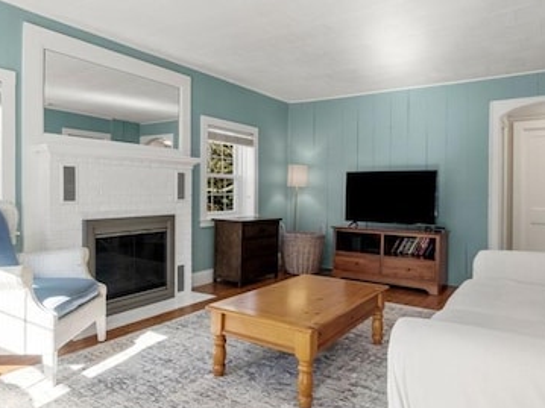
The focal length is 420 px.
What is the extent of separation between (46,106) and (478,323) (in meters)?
3.18

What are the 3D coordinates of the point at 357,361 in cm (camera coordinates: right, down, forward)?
(53, 98, 265)

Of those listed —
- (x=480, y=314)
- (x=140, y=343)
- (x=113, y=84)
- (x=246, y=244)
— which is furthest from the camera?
(x=246, y=244)

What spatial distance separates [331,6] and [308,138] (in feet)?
10.0

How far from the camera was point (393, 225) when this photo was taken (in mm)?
5210

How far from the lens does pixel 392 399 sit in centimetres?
126

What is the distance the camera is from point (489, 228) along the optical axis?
15.4ft

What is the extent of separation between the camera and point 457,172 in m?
4.91

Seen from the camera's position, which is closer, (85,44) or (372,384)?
(372,384)

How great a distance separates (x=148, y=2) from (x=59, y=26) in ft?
2.82

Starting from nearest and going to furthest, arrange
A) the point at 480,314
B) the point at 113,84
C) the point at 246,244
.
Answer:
the point at 480,314 < the point at 113,84 < the point at 246,244

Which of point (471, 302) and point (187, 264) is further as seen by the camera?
point (187, 264)

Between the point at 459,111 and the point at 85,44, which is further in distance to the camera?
the point at 459,111

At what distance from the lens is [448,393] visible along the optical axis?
113 centimetres

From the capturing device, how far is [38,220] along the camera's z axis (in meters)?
3.07

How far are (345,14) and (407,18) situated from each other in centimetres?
48

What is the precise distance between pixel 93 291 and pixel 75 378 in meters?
0.52

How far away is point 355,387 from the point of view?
231 centimetres

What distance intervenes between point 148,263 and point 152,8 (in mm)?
2175

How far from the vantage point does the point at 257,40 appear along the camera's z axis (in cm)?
361

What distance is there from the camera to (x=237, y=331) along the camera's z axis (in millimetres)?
2346

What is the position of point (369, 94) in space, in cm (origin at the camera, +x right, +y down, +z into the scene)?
(126, -143, 542)

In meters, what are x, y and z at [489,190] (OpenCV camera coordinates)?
(2.40, -0.16, 4.69)
